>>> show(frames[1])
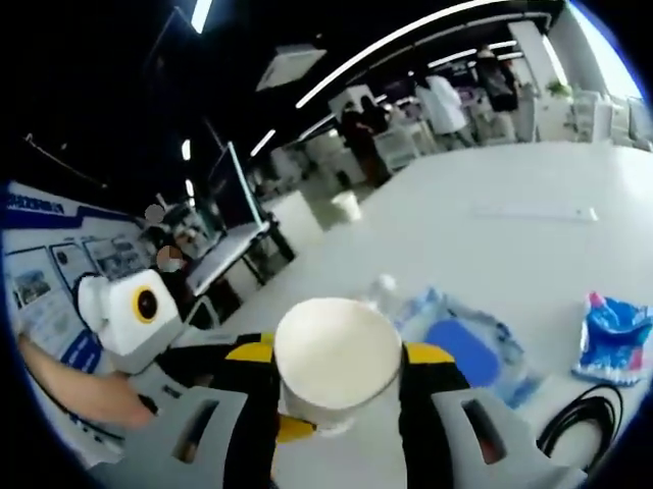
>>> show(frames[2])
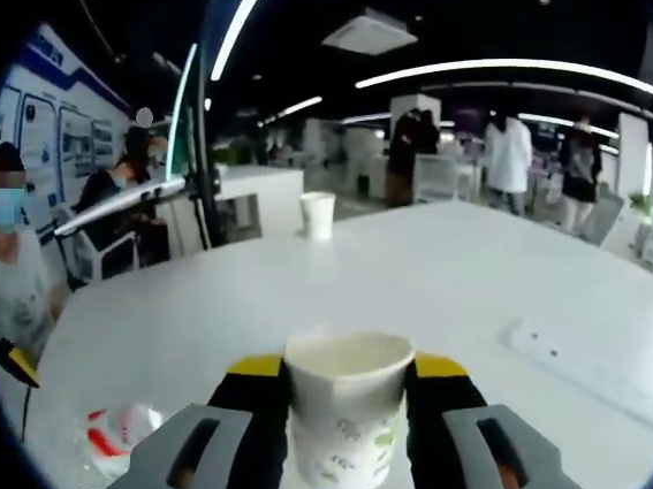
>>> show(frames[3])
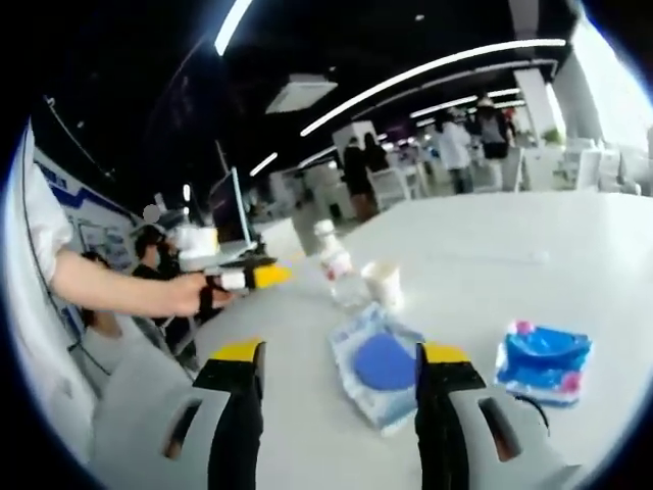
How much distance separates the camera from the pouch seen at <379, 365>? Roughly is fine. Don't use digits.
Twenty-six centimetres.
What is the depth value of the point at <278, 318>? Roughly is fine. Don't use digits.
Forty-eight centimetres.
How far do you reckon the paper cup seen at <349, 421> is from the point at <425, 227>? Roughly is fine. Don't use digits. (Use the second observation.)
Fifty-two centimetres.
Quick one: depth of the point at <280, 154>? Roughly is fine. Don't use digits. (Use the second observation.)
Four hundred nineteen centimetres.
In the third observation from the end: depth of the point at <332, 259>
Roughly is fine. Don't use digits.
Fifty-five centimetres.
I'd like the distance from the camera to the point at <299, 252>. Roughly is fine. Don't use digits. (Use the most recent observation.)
Two hundred twenty-five centimetres.
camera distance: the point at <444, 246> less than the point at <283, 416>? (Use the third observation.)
No.
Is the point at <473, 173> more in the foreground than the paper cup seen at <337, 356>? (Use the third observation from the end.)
No.
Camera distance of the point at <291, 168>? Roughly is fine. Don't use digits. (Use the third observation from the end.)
Four hundred forty-two centimetres.
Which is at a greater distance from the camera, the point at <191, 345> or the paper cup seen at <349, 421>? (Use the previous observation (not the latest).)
The point at <191, 345>.
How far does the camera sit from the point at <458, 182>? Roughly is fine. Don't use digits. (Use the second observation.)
Two hundred fifteen centimetres.
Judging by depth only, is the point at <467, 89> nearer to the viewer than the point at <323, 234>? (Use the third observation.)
No.
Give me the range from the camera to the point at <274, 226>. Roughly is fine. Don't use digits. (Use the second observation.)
One hundred ninety centimetres.
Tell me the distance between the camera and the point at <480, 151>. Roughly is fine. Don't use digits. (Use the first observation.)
Seventy centimetres.
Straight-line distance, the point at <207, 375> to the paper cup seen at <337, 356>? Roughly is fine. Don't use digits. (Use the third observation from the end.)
Twelve centimetres.
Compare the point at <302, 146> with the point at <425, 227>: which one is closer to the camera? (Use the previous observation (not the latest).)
The point at <425, 227>.
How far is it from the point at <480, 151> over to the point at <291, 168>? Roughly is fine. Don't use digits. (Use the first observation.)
Four hundred twenty-six centimetres.
